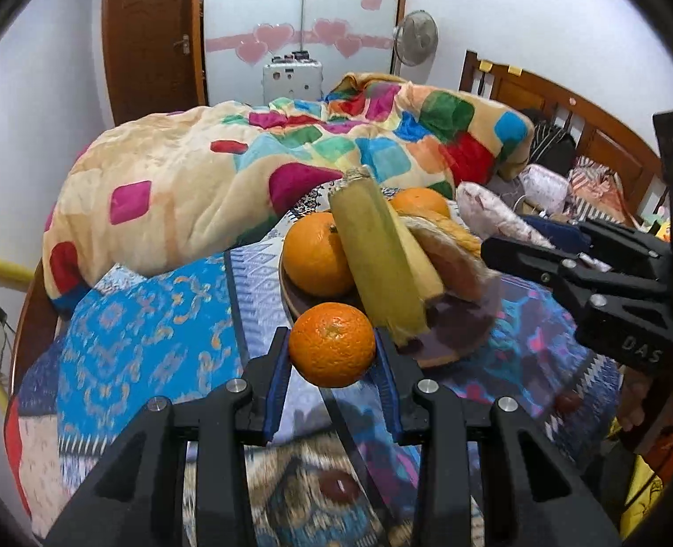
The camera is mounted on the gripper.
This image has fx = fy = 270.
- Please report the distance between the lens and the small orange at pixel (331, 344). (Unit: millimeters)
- The small orange at pixel (331, 344) sits about 100 mm away.
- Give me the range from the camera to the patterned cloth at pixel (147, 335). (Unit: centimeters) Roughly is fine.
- Around 19 cm.
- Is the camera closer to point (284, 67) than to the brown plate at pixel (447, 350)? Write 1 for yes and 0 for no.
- 0
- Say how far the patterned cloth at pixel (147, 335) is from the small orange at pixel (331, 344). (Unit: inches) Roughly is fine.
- Around 7 in, point to point.
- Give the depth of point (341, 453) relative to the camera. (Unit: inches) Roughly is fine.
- 6 in, roughly.
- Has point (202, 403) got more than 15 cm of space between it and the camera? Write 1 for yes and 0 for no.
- 0
